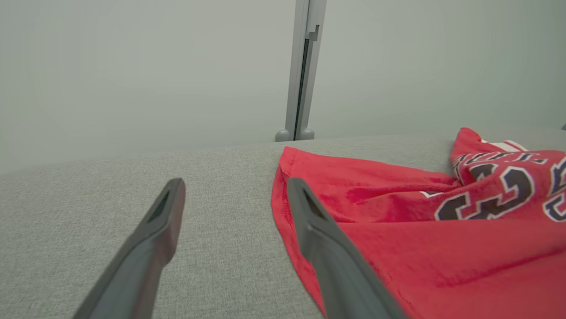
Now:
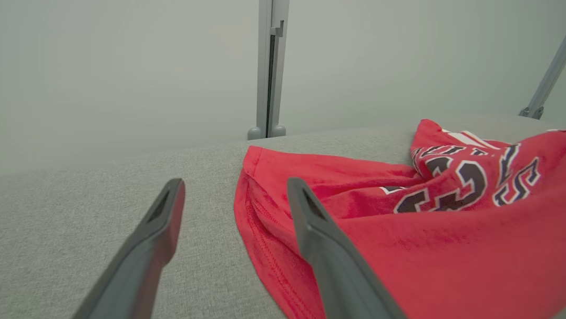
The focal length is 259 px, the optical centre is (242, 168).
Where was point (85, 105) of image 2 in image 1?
[124, 102]
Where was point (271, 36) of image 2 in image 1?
[306, 40]
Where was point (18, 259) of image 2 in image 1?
[73, 238]
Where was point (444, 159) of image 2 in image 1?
[489, 165]
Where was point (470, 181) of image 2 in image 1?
[514, 187]
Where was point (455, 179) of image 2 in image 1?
[498, 184]
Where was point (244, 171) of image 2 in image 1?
[281, 171]
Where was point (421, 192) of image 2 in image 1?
[462, 196]
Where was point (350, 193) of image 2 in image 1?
[389, 196]
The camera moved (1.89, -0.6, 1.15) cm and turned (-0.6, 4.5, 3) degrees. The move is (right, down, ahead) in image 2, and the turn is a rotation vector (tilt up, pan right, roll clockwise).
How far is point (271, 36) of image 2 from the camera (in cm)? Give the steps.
In image 1: (306, 40)
Lens distortion: small
Without the rotation = (306, 40) rotated by (0.6, -4.5, -3) degrees = (278, 36)
Disparity in x = 278 − 271 = 7 px, too small to triangulate
Estimated depth ≈ 62.3 cm
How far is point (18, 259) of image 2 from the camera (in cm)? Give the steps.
In image 1: (73, 238)
Lens distortion: too large to triangulate
Estimated depth ≈ 20.7 cm
